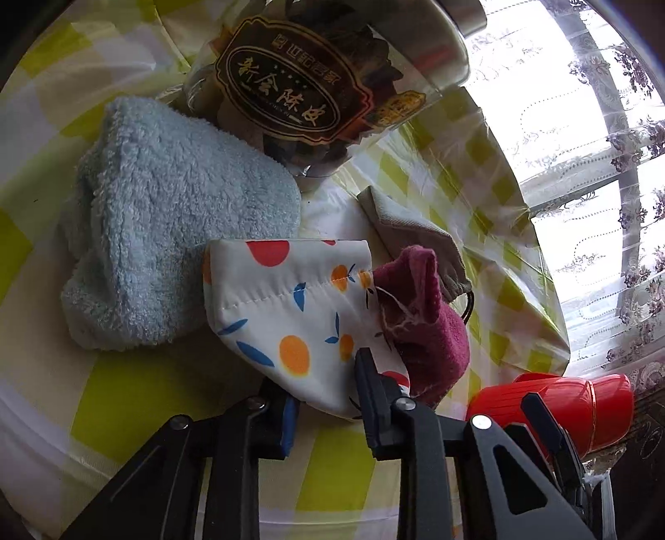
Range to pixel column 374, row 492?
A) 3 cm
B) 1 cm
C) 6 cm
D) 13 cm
D) 13 cm
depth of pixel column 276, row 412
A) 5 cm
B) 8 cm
B) 8 cm
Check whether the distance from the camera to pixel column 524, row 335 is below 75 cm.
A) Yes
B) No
A) Yes
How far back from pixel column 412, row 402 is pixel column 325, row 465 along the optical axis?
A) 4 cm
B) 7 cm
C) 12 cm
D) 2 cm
A) 4 cm
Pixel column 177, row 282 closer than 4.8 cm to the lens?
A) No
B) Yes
A) No
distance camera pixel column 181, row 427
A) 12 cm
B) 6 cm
B) 6 cm
